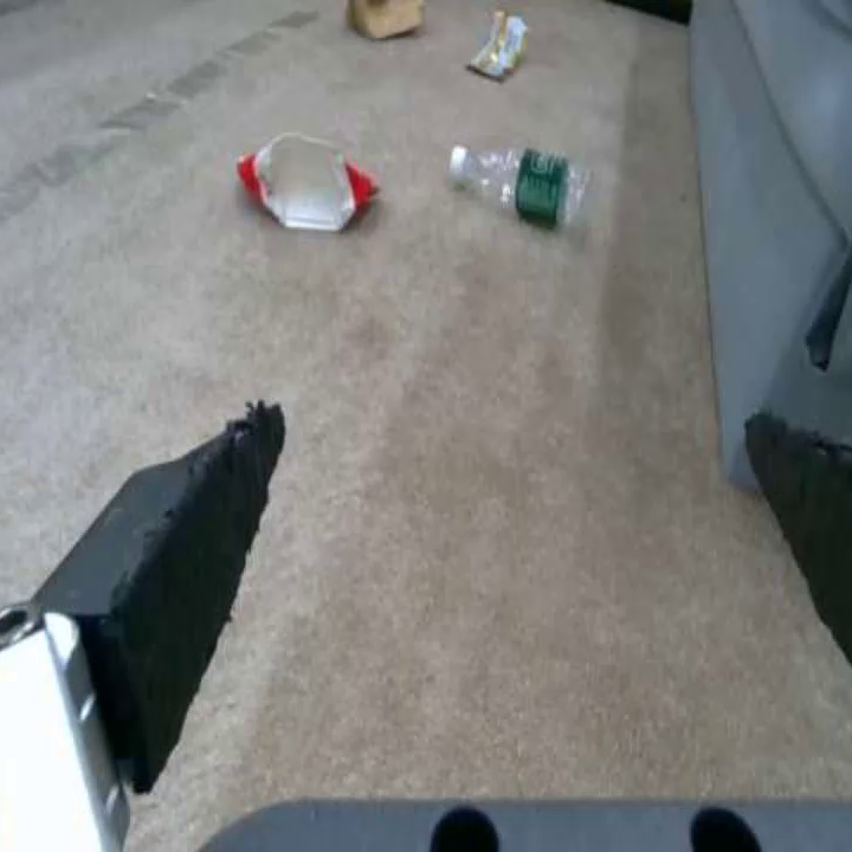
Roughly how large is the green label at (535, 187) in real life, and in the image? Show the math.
True size ≈ 5.4 cm
Edges: (517, 183), (561, 193)
Size in pixels = sqrt((561 - 517)^2 + (193 - 183)^2) = 45 px
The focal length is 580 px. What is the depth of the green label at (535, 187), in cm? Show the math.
Depth = focal length * true size / size in pixels = 580 * 5.4 / 45 = 69.6 cm
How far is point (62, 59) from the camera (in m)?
0.82
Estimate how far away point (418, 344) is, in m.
0.55
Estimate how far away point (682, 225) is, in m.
0.81
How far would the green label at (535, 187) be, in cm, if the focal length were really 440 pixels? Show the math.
Depth = focal length * true size / size in pixels = 440 * 5.4 / 45 = 52.8 cm
